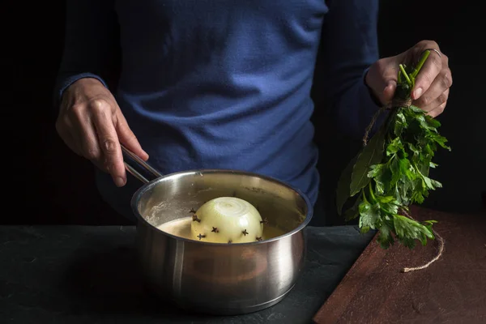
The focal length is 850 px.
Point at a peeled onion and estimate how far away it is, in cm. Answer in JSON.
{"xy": [227, 221], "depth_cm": 100.0}
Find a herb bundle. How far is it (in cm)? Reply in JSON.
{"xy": [394, 170], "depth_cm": 100.9}
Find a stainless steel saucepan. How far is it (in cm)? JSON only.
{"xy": [216, 261], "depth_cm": 90.2}
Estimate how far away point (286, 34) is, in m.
1.246
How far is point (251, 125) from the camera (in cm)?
126.4
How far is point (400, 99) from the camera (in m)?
1.053
